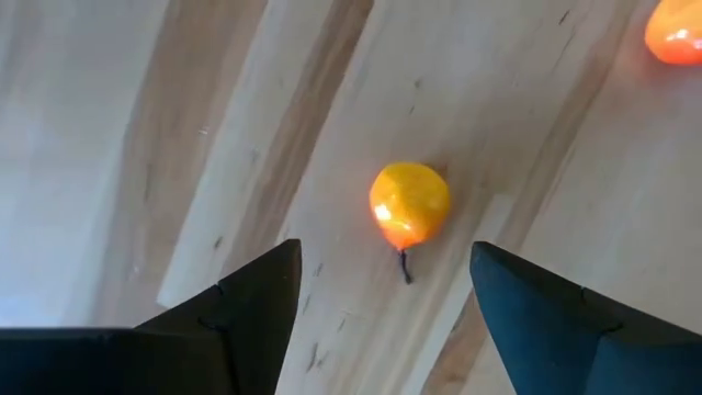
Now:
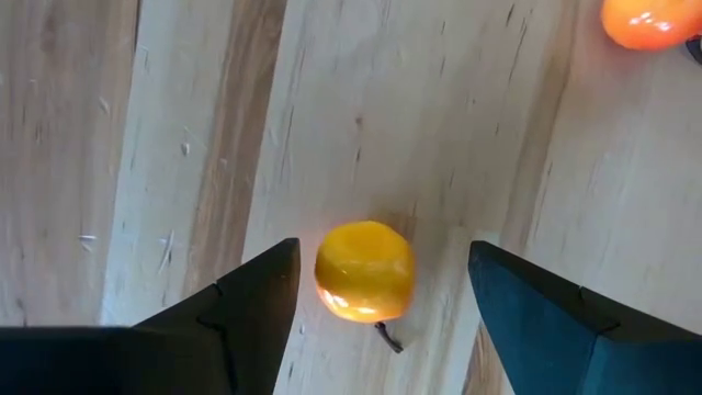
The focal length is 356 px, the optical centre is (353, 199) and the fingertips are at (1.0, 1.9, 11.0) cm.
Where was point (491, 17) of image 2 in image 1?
[547, 16]
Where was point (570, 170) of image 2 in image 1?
[590, 159]
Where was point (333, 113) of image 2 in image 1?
[399, 74]
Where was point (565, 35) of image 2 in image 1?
[611, 42]
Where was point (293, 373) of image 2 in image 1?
[322, 272]
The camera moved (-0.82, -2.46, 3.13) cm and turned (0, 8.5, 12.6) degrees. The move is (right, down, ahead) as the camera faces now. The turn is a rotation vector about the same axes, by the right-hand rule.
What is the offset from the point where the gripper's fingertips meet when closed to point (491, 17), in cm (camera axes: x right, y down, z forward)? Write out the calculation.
In image 1: (547, 16)
Lens distortion: small
With the camera's turn undone = (547, 16) rotated by (0, -8.5, -12.6) degrees = (443, -4)
Shift in x = 443 - 491 = -48 px
Pixels from centre = 443 - 353 = 90 px
Depth = (focal length · move right - pixels from centre · move ahead) / shift = (356 · (-0.82) - 90 · 3.13) / (-48) = (-291.92 - 281.7) / (-48) = -573.62 / (-48) = 12.0 cm
Right of the camera = (x - centre x) · depth / focal length = (491 - 353) · 12.0 / 356 = 4.7 cm
Down from the camera = (y - centre y) · depth / focal length = (17 - 199) · 12.0 / 356 = -6.1 cm
From the fingertips = (right, down, depth) - fingertips = (4.7, -6.1, 12.0) - (1.0, 1.9, 11.0) = (3.7, -8.0, 1.0) cm
Between the fingers? no
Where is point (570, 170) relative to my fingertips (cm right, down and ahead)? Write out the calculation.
In image 1: (590, 159)
Lens distortion: small
With the camera's turn undone = (590, 159) rotated by (0, -8.5, -12.6) degrees = (508, 121)
Shift in x = 508 - 570 = -62 px
Pixels from centre = 508 - 353 = 155 px
Depth = (focal length · move right - pixels from centre · move ahead) / shift = (356 · (-0.82) - 155 · 3.13) / (-62) = (-291.92 - 485.15) / (-62) = -777.07 / (-62) = 12.5 cm
Right of the camera = (x - centre x) · depth / focal length = (570 - 353) · 12.5 / 356 = 7.6 cm
Down from the camera = (y - centre y) · depth / focal length = (170 - 199) · 12.5 / 356 = -1.0 cm
From the fingertips = (right, down, depth) - fingertips = (7.6, -1.0, 12.5) - (1.0, 1.9, 11.0) = (6.6, -2.9, 1.5) cm
Between the fingers? no
